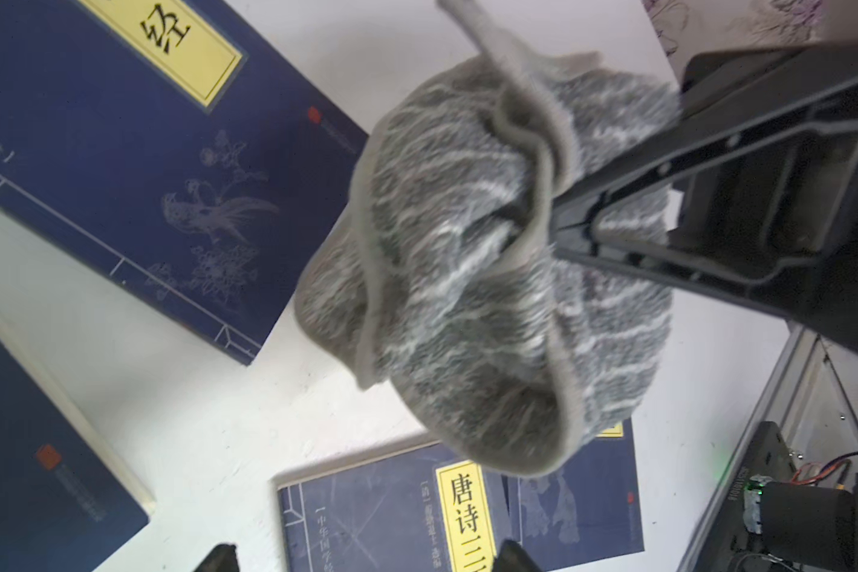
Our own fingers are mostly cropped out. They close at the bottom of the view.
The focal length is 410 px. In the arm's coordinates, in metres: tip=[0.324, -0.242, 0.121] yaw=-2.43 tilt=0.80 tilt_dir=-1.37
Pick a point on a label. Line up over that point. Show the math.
Label: pixel (140, 8)
Going straight down, the gripper lands at: (271, 495)
Offset right in the image ≈ -0.072 m
Offset up in the image ≈ 0.206 m
Image right, in the arm's axes = (cos(yaw), sin(yaw)) = (cos(-2.43), sin(-2.43)) = (-0.757, -0.653)
Image up, in the arm's axes = (-sin(yaw), cos(yaw)) = (0.653, -0.757)
Move = offset right × image right + offset up × image up = -0.072 × (-0.757, -0.653) + 0.206 × (0.653, -0.757) = (0.189, -0.109) m
Goal = tip + move = (0.324, -0.242) + (0.189, -0.109) = (0.513, -0.351) m
Distance to move = √(0.189² + (-0.109)²) = 0.218 m
Lined up before the move (within 0.02 m)? 0.218 ≥ 0.02, so no
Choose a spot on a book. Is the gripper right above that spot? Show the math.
Book: pixel (95, 97)
Going straight down, the gripper lands at: (271, 495)
Offset right in the image ≈ -0.083 m
Offset up in the image ≈ 0.158 m
Image right, in the arm's axes = (cos(yaw), sin(yaw)) = (cos(-2.43), sin(-2.43)) = (-0.757, -0.653)
Image up, in the arm's axes = (-sin(yaw), cos(yaw)) = (0.653, -0.757)
Move = offset right × image right + offset up × image up = -0.083 × (-0.757, -0.653) + 0.158 × (0.653, -0.757) = (0.166, -0.065) m
Goal = tip + move = (0.324, -0.242) + (0.166, -0.065) = (0.490, -0.307) m
Distance to move = √(0.166² + (-0.065)²) = 0.178 m
Lined up (within 0.02 m)? 0.178 ≥ 0.02, so no
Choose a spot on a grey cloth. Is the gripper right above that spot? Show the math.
Grey cloth: pixel (515, 343)
Going straight down, the gripper lands at: (271, 495)
Offset right in the image ≈ 0.047 m
Offset up in the image ≈ 0.051 m
Image right, in the arm's axes = (cos(yaw), sin(yaw)) = (cos(-2.43), sin(-2.43)) = (-0.757, -0.653)
Image up, in the arm's axes = (-sin(yaw), cos(yaw)) = (0.653, -0.757)
Move = offset right × image right + offset up × image up = 0.047 × (-0.757, -0.653) + 0.051 × (0.653, -0.757) = (-0.002, -0.069) m
Goal = tip + move = (0.324, -0.242) + (-0.002, -0.069) = (0.322, -0.311) m
Distance to move = √((-0.002)² + (-0.069)²) = 0.069 m
Lined up (within 0.02 m)? 0.069 ≥ 0.02, so no
